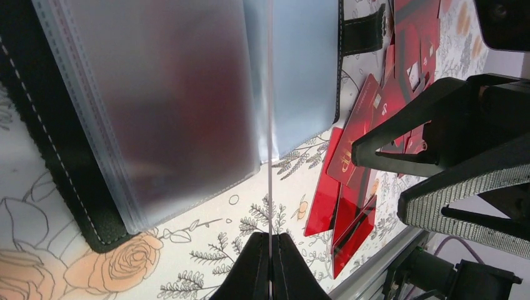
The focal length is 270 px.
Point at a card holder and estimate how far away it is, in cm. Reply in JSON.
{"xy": [236, 55], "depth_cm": 10.7}
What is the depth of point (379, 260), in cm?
36.9
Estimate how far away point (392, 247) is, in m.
0.406
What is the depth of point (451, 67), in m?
0.386
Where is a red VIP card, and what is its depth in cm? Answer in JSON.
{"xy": [320, 218], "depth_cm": 21.6}
